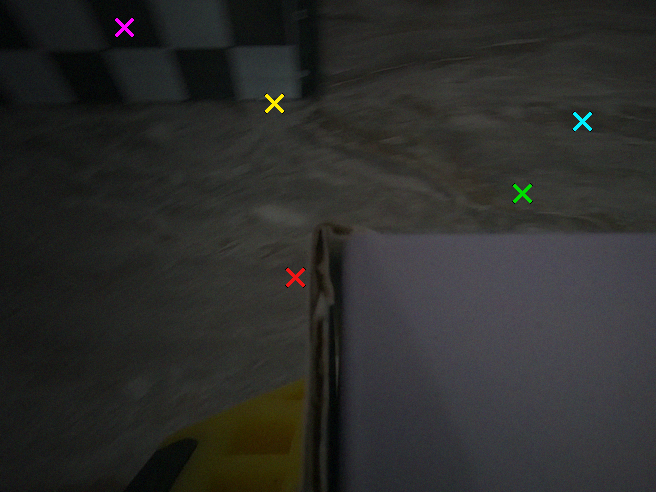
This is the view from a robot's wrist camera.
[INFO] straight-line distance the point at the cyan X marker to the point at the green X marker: 9cm
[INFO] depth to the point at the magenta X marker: 24cm
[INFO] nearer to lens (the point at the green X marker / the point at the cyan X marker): the point at the green X marker
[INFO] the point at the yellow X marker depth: 29cm
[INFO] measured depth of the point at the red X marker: 21cm
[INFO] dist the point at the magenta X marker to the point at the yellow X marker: 10cm
